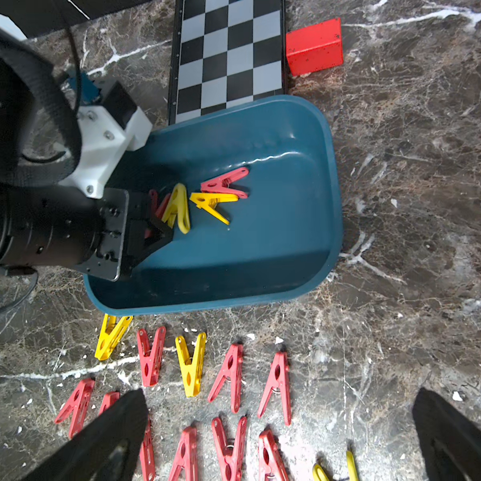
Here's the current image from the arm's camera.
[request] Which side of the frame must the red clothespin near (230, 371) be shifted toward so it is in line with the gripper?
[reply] Right.
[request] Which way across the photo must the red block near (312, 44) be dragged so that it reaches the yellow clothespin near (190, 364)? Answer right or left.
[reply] Left.
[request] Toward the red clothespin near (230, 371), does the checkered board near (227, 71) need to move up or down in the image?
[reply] Down.
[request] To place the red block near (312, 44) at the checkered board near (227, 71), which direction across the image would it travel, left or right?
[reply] Left.
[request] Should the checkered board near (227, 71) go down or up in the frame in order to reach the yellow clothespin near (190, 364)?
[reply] Down.
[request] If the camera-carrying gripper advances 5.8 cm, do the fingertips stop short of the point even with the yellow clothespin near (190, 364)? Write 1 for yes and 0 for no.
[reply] 1
